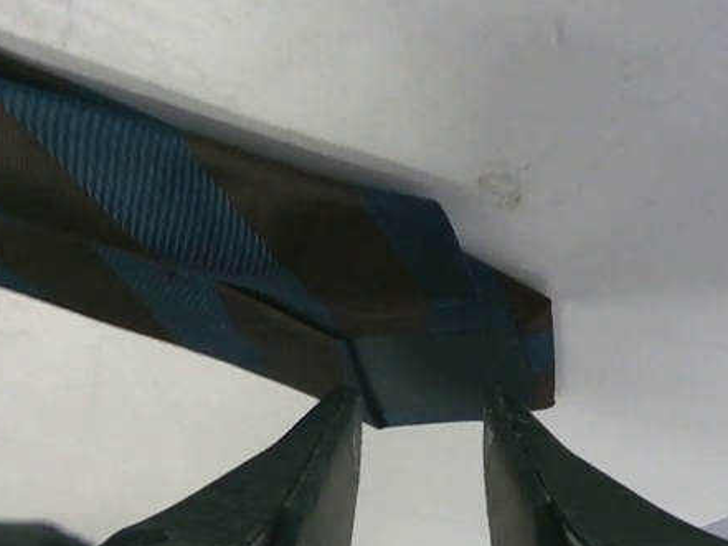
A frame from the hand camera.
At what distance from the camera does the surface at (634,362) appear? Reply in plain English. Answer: The distance from the camera to the surface at (634,362) is 18.2 centimetres.
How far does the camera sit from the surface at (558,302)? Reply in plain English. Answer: The distance between the lens and the surface at (558,302) is 16.5 centimetres.
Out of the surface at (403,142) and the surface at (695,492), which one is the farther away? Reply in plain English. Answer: In this photo, of the surface at (403,142) and the surface at (695,492), the more distant one is the surface at (695,492).
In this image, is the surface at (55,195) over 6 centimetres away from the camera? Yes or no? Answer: yes
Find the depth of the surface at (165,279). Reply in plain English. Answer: Looking through the camera, the surface at (165,279) is about 16.1 centimetres away.
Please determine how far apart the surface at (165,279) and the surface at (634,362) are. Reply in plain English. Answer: As the crow flies, the surface at (165,279) to the surface at (634,362) is 11.8 centimetres.
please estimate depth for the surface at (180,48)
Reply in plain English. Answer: The z-distance from the camera to the surface at (180,48) is 12.1 centimetres.
